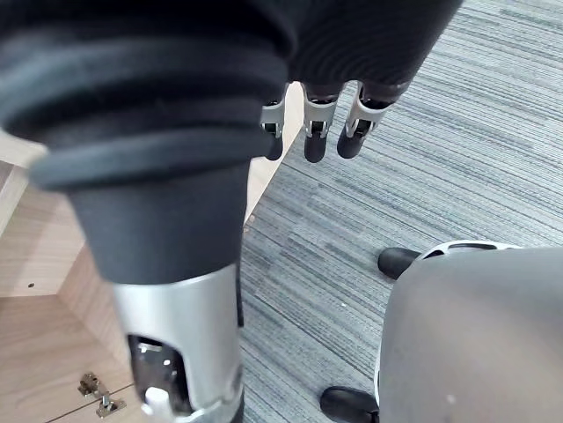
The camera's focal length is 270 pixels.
Tell me how far into the scene the spot at (207, 339) sits, measured from the camera. (in metres) Digits only. Answer: 0.060
How far off is the spot at (549, 334) from whoever took this picture? (in metres) Digits only. Answer: 0.112
Please determine whether the spot at (336, 398) is closer to the camera than the spot at (197, 379). Yes or no? Answer: No
Please report the distance between the lens and the spot at (335, 67). (in metres) Digits only. Answer: 0.075
Is the distance from the camera to the spot at (555, 237) smaller than the distance from the camera to the spot at (202, 382)? Yes or no? Answer: No
Measure the straight-line distance from the spot at (202, 382) to the spot at (207, 339). (in metres) Digits only. Answer: 0.010
Work out how far the spot at (336, 398) is from the spot at (197, 379). (in metres) Digits only. Answer: 0.580
If you stretched a string from the spot at (335, 67) straight to the spot at (555, 237), how long would it be? (in metres) Digits only. Answer: 0.643
